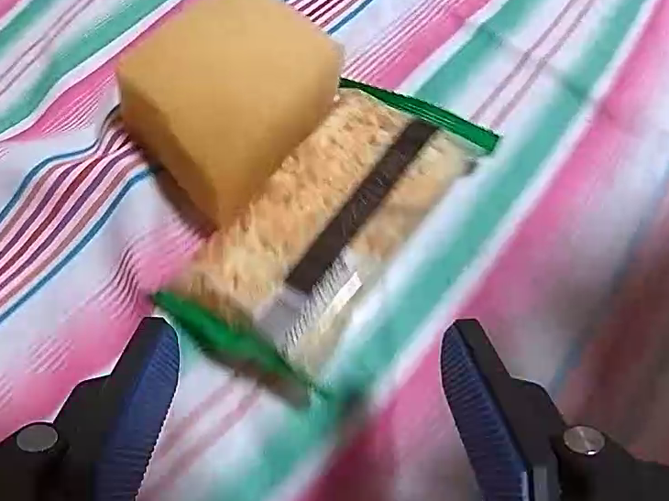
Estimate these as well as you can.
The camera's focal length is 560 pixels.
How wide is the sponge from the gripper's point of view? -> 7 centimetres.
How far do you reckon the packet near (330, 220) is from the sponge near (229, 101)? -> 5 centimetres.
